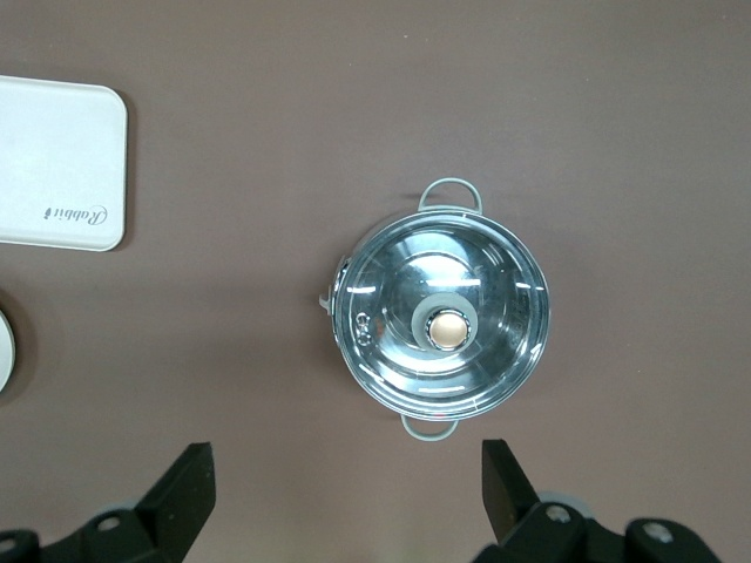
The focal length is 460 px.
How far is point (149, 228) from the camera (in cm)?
62.1
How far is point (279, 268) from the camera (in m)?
0.625
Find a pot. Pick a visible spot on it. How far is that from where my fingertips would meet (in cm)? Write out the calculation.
Where the fingertips would meet: pixel (348, 448), depth ≈ 16.4 cm
Pot: pixel (437, 305), depth ≈ 48.0 cm
Ahead = object depth − fingertip depth = 48.0 − 16.4 = 31.6 cm
Right of the fingertips ≈ 7.3 cm
Down from the fingertips ≈ -3.6 cm
Distance = √(ahead² + right² + down²) = √(31.6² + 7.3² + (-3.6)²) = 32.6 cm
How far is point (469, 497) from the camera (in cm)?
66.5
